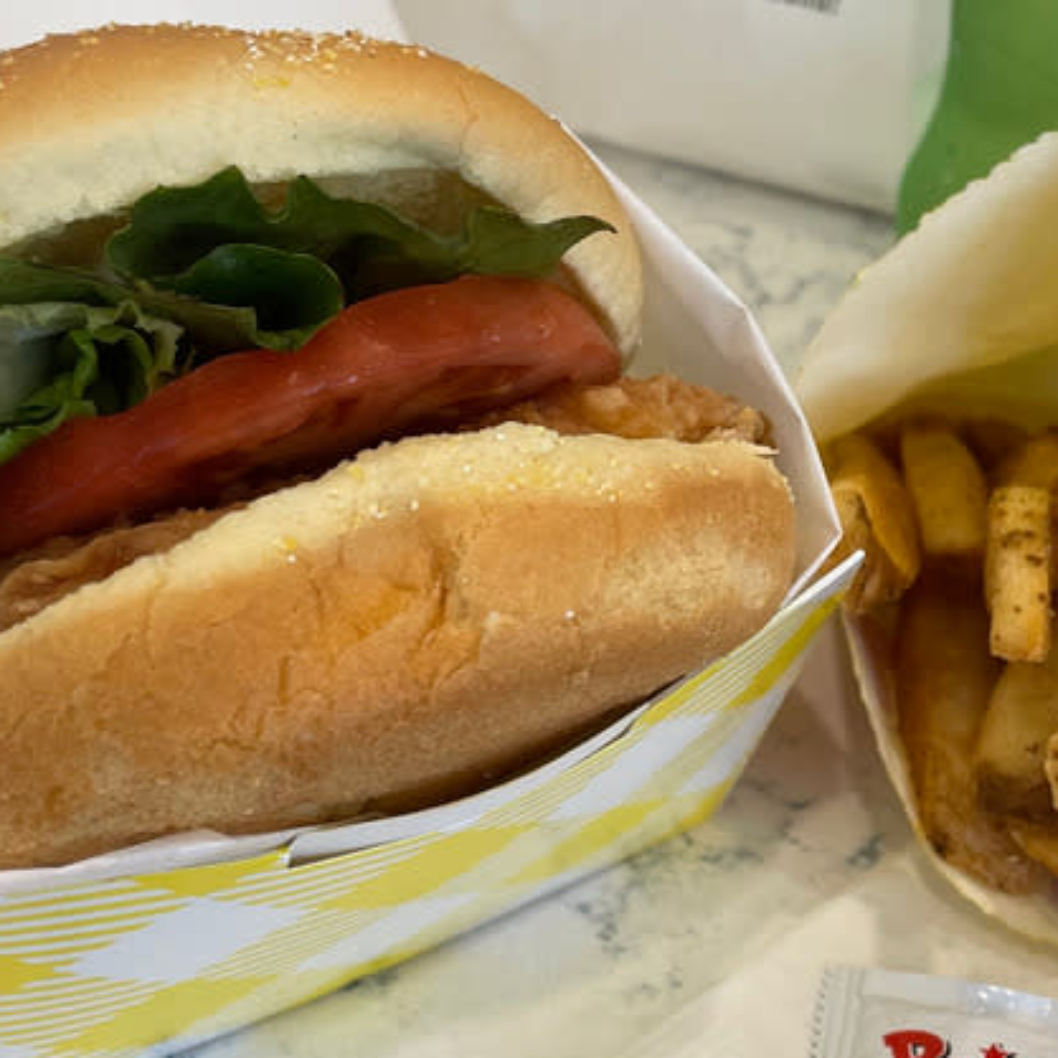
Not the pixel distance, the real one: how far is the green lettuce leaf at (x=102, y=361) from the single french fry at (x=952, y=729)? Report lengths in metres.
0.125 m
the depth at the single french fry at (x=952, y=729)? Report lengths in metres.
0.312 m
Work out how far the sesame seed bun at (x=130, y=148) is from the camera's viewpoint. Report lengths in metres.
0.251 m
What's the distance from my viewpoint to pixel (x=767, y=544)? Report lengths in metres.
0.275 m
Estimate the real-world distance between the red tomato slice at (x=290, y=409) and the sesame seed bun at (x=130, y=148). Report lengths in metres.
0.033 m
